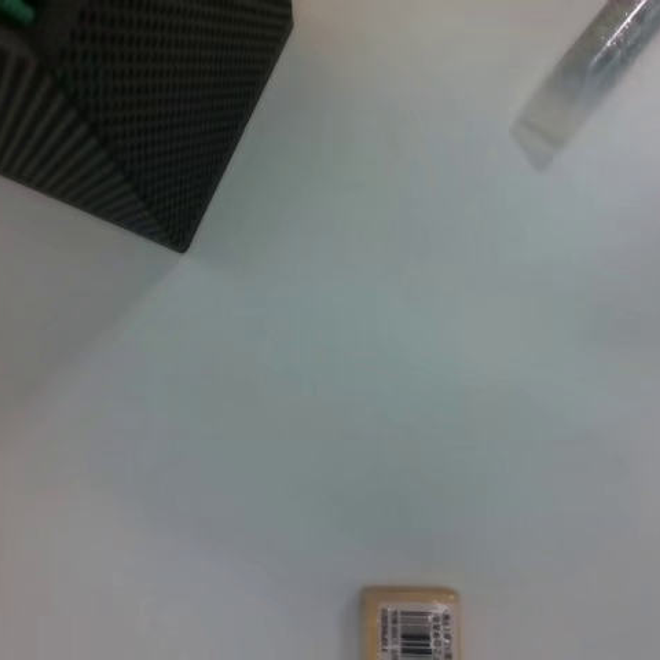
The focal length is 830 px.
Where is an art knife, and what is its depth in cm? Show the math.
Location: (598, 62)
Opposite edges: (567, 51), (612, 87)
Size in pixels = sqrt((612 - 567)**2 + (87 - 51)**2) = 58 px
True size ~ 1.5 cm
Distance from the camera = focal length * true size / size in pixels = 830 * 1.5 / 58 = 21.5 cm
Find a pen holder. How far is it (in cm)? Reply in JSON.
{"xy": [84, 112], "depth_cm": 13.6}
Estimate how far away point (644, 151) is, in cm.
21.5
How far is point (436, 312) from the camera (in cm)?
21.1
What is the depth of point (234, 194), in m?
0.221
